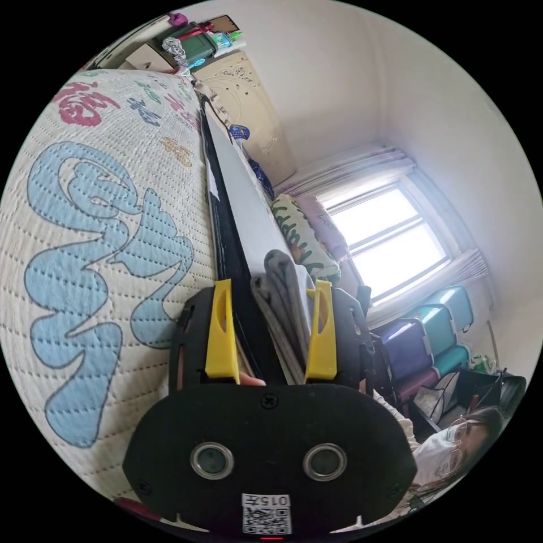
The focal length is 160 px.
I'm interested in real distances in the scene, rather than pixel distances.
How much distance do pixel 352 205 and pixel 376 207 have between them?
50.3 centimetres

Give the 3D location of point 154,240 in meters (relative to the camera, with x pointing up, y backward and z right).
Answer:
(0.037, -0.130, -0.121)

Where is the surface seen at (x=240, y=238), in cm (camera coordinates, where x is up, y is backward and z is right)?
(8.0, -32.4, -7.4)

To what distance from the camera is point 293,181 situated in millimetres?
2714

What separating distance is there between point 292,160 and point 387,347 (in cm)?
335.8

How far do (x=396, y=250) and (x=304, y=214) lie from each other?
69.86 inches

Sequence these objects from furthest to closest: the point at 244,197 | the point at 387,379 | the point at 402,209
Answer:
the point at 402,209 > the point at 387,379 > the point at 244,197

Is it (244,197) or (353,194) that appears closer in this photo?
(244,197)

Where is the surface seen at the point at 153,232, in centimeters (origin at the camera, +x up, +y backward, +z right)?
(4.5, -13.0, -12.5)

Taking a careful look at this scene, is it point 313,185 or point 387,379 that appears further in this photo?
point 313,185

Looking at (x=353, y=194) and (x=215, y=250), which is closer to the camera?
(x=215, y=250)

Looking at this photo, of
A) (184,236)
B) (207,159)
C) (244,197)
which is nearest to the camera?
(184,236)

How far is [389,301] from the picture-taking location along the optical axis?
5.726ft

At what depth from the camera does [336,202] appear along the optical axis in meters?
2.665

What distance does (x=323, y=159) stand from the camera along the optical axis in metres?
2.640

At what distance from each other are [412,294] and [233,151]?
2536mm

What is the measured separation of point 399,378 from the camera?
3.473ft

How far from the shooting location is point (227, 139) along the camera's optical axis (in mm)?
1028

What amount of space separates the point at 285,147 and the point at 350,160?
1.268 metres

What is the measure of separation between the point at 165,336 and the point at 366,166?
350.0 centimetres

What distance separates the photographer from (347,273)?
2192mm

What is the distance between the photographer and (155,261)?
4.85 inches

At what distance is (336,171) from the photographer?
240.8cm
